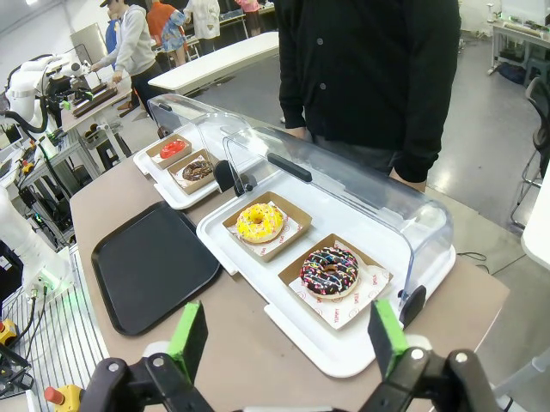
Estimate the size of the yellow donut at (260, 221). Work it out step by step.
True size ≈ 9.4 cm
Edges: (236, 223), (283, 223)
Size in the image = 283 - 236 = 47 px
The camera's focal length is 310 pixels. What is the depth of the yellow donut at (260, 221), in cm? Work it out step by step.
Depth = focal length × true size / size in the image = 310 × 9.4 / 47 = 62.0 cm
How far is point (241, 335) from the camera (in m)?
0.477
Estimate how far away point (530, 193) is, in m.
1.474
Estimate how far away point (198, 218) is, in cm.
71.8
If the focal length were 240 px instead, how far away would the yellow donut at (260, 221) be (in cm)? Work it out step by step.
Depth = focal length × true size / size in the image = 240 × 9.4 / 47 = 48.0 cm
